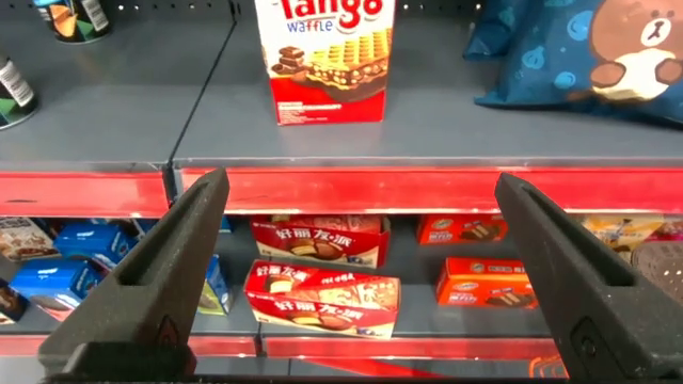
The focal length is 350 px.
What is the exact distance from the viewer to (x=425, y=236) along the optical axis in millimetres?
691

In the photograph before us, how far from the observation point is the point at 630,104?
287 millimetres

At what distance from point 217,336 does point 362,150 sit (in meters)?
0.48

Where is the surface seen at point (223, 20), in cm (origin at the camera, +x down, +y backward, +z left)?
(-23.0, -46.7, 15.7)

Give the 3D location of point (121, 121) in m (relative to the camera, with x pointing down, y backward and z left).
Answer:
(-0.065, -0.323, 0.204)

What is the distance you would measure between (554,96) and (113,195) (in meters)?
0.39

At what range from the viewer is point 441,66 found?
0.39m

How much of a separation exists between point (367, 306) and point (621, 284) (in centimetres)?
46.1

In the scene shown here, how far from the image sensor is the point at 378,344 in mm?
602

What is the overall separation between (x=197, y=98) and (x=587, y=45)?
0.34 meters

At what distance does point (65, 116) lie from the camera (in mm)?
328

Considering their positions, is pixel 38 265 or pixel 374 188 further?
pixel 38 265

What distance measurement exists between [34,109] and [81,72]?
7.3 cm

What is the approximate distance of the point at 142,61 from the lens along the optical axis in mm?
396

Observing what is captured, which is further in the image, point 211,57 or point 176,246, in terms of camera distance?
point 211,57

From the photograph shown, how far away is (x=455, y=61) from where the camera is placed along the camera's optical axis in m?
0.39

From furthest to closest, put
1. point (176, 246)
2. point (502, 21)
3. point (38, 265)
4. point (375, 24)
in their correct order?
point (38, 265)
point (502, 21)
point (375, 24)
point (176, 246)

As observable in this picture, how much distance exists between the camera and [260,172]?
28.2cm

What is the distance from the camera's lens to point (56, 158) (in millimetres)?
286

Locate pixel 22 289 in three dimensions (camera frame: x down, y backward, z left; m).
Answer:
(0.147, -0.516, 0.473)

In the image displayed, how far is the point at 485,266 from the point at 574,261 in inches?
20.71

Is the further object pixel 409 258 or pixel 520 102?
pixel 409 258

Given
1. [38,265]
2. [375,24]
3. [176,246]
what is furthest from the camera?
[38,265]
